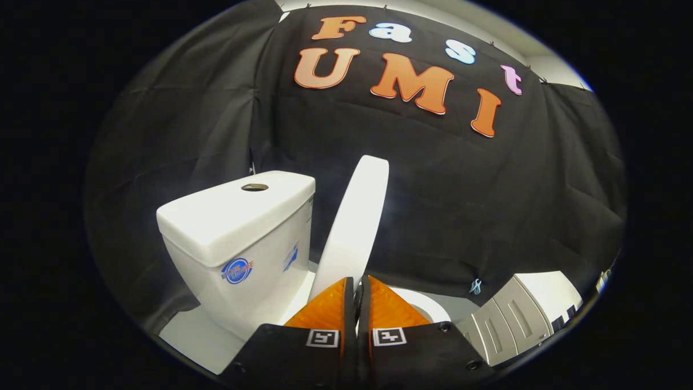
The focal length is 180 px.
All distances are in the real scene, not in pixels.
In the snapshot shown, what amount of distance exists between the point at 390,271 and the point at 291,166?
3.677 feet

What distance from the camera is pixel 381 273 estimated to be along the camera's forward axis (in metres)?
1.274

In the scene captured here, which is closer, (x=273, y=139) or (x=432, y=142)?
(x=432, y=142)

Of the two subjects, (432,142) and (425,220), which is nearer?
(432,142)

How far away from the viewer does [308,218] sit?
0.494 meters

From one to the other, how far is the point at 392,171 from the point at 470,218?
63.0 centimetres

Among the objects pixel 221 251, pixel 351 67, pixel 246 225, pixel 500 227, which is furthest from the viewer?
pixel 500 227

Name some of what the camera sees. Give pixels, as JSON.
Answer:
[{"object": "white plastic toilet lid", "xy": [357, 220]}]

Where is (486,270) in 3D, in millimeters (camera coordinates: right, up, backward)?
(1134, -705, -1043)

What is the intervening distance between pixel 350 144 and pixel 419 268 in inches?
43.36

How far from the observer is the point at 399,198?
41.56 inches

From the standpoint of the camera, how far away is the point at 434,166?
0.948m

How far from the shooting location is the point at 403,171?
100.2cm

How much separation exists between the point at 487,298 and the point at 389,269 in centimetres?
115.5

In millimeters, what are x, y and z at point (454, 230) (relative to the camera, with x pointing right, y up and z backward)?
(705, -262, -1039)

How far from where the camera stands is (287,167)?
3.864ft

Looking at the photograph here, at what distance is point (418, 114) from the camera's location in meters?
0.868

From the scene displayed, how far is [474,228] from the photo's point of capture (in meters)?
0.997
